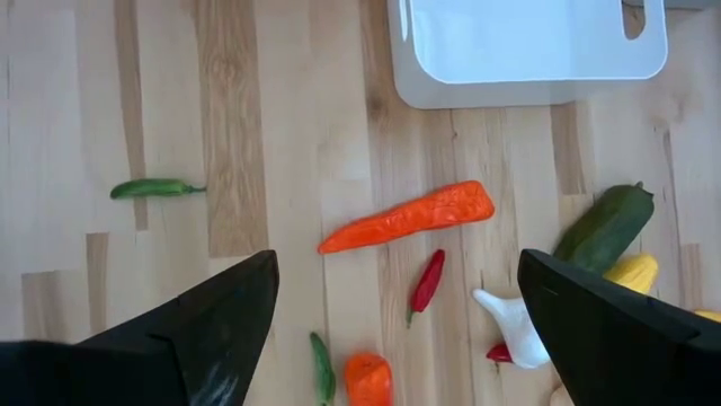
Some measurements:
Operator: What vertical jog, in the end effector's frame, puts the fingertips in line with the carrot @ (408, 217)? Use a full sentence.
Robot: The up/down offset of the carrot @ (408, 217) from the tool axis, in the tool frame, is 2.2 inches down.
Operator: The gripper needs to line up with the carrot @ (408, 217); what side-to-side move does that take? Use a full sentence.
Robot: To be in line with the carrot @ (408, 217), the fingertips should slide 0.9 inches right.
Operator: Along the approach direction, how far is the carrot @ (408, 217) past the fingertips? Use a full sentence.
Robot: Along where the gripper points, the separation between its tips and the carrot @ (408, 217) is 6.9 inches.
